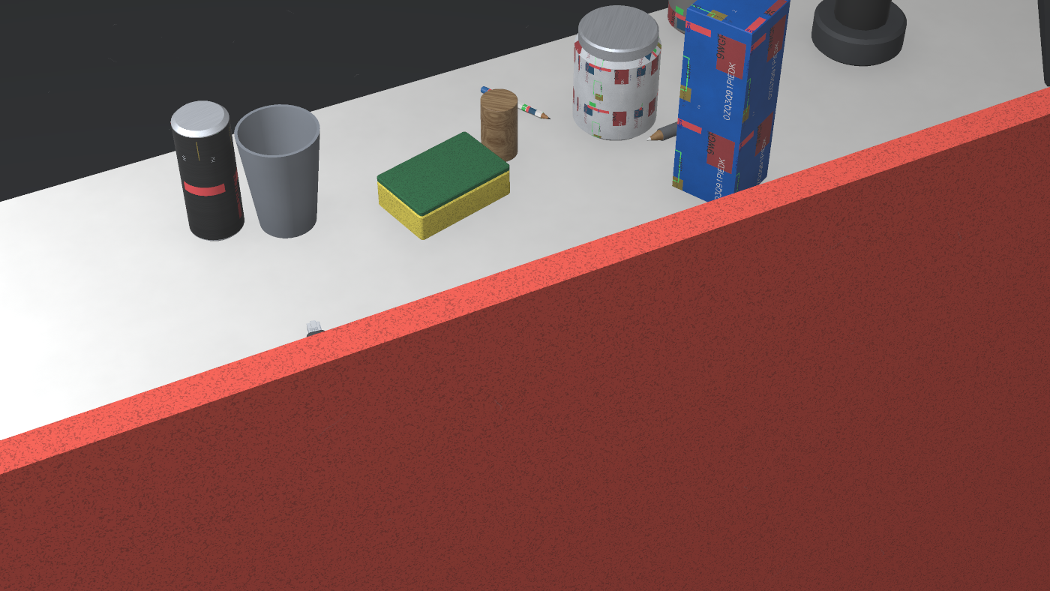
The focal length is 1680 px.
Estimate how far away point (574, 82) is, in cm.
171.0
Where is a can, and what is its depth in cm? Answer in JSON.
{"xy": [208, 170], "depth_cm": 154.9}
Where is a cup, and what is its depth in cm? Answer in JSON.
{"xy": [282, 175], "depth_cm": 155.2}
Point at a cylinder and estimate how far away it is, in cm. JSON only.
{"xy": [499, 122], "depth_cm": 166.5}
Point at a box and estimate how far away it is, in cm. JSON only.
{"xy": [728, 94], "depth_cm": 155.8}
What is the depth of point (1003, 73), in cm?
181.4
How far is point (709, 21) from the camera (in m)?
1.521
